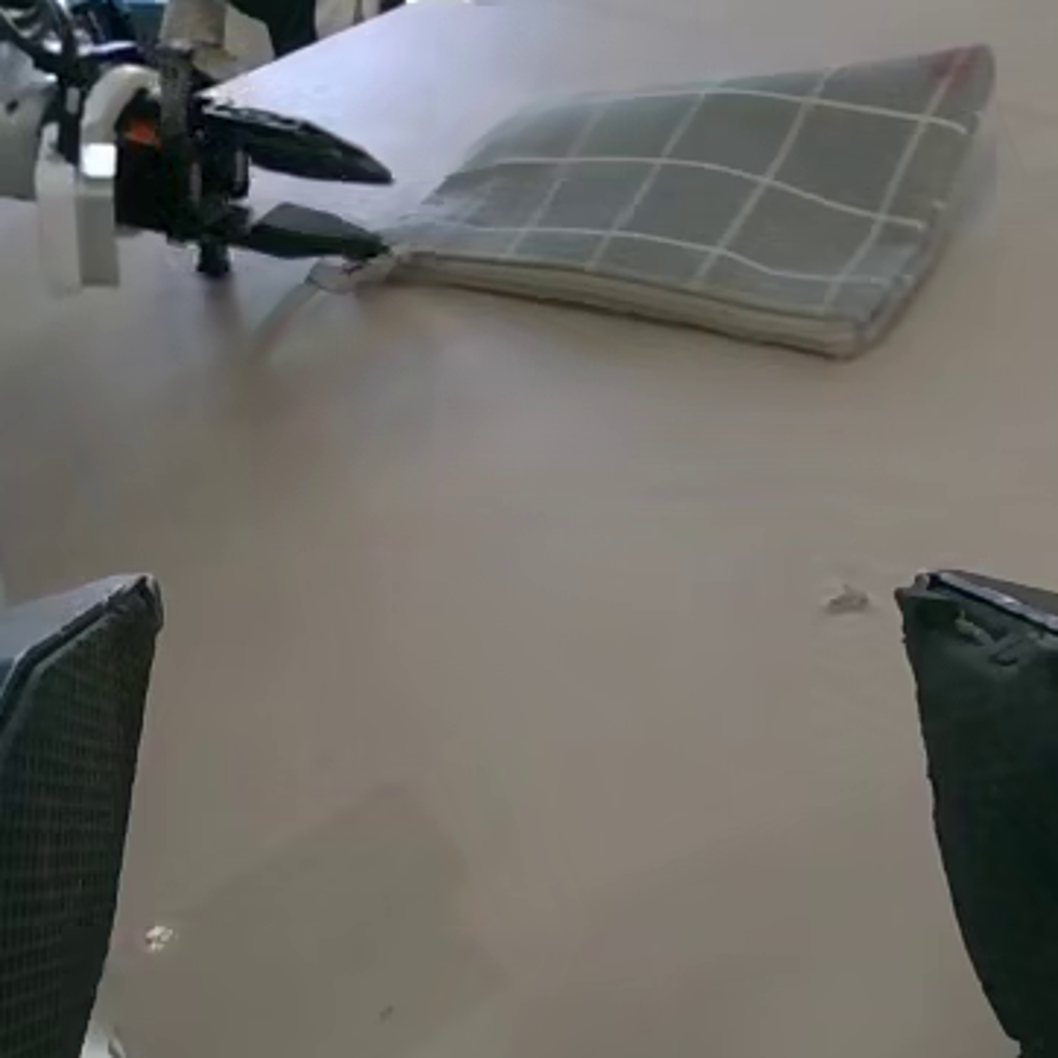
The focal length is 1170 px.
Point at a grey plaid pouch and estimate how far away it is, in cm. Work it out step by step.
Position in the image: (749, 206)
Edge pixels: (389, 269), (954, 195)
Size in pixels = √((954 - 389)² + (269 - 195)²) = 570 px
Real size ≈ 19.9 cm
Depth = focal length · real size / size in pixels = 1170 · 19.9 / 570 = 40.8 cm
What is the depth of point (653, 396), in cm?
34.0
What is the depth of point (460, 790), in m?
0.247
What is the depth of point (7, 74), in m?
0.429
